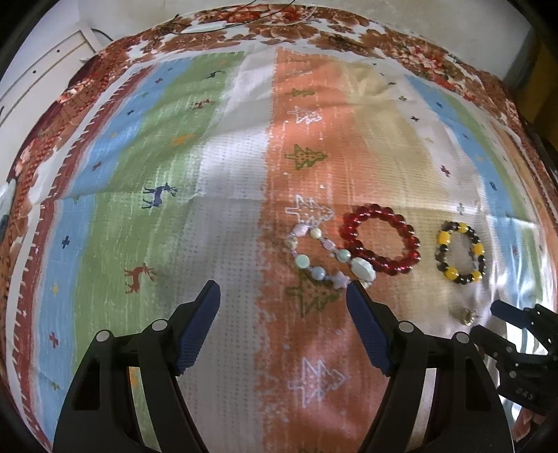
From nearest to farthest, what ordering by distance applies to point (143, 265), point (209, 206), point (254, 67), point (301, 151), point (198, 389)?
1. point (198, 389)
2. point (143, 265)
3. point (209, 206)
4. point (301, 151)
5. point (254, 67)

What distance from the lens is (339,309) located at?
0.150m

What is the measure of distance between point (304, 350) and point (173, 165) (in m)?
0.207

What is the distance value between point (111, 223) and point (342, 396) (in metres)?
0.251

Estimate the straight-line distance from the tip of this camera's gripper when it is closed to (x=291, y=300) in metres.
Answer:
0.026

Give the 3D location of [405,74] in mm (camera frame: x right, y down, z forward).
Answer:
(307, -392, 364)

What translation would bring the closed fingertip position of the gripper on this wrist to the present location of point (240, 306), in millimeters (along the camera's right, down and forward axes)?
(-30, 19, 13)

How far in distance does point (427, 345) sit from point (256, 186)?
0.575ft

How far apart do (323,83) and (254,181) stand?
0.758ft

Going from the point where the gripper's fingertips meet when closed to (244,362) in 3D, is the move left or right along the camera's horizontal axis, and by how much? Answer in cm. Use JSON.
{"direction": "left", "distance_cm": 2.6}

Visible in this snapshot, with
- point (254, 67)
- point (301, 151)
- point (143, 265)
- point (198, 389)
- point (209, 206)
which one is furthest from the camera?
point (254, 67)

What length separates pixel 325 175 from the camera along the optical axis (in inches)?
7.94

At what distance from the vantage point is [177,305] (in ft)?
0.454

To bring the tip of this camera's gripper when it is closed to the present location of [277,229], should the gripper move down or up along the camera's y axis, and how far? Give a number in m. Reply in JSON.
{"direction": "up", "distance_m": 0.035}

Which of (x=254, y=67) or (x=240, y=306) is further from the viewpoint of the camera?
(x=254, y=67)

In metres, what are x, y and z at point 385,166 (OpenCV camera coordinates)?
(0.113, -0.070, 0.211)

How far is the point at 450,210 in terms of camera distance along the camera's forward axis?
19.2 centimetres

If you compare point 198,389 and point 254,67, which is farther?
point 254,67

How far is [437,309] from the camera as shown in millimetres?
149

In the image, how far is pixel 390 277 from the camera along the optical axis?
162mm

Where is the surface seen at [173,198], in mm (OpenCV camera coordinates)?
(-101, -29, 178)

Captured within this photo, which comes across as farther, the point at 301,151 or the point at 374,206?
the point at 301,151

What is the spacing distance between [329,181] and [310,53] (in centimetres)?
36.7

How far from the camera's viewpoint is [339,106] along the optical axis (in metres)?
0.258

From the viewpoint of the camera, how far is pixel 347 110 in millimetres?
255

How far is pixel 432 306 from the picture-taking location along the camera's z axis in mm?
150

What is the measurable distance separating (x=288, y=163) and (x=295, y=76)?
0.203 meters
